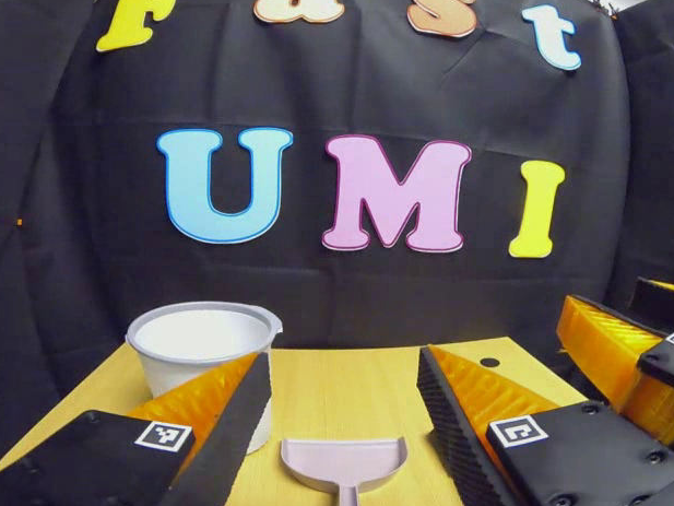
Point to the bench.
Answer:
(338, 398)

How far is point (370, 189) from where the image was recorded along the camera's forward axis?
72.7 cm

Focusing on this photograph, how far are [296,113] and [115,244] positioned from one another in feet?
1.835

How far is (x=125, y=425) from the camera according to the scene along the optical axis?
73 millimetres

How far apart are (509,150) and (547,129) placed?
14.5cm

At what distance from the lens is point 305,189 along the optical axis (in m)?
0.727

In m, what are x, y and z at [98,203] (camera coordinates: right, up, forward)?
(-0.585, 0.126, 0.707)

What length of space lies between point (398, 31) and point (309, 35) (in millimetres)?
205

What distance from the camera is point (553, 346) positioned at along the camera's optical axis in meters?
0.832

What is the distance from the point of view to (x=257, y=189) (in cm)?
69.3

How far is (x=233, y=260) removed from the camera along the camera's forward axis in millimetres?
747

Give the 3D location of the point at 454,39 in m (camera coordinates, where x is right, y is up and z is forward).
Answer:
(0.280, 0.559, 0.639)

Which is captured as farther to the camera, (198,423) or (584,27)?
(584,27)

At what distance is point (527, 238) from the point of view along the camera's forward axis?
2.462ft

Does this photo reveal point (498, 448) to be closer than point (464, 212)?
Yes

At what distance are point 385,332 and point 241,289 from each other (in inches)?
13.92

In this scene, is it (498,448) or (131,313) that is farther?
(131,313)

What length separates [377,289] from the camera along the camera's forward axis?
78.2 cm
